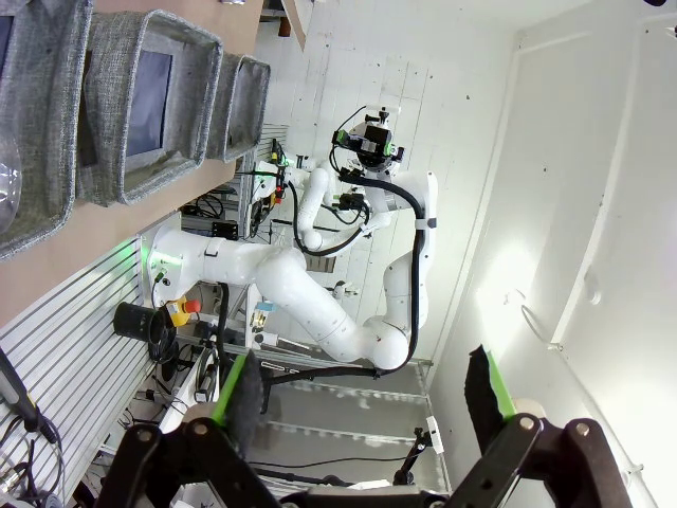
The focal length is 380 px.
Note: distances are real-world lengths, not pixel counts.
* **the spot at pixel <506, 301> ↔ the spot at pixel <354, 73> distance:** 2.39 m
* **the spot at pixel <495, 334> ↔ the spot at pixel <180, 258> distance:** 2.72 m
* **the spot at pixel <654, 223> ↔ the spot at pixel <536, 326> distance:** 1.15 m
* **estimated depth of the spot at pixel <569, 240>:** 2.12 m
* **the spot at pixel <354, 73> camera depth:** 3.23 m
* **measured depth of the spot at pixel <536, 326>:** 2.34 m
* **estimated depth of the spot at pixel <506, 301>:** 2.90 m
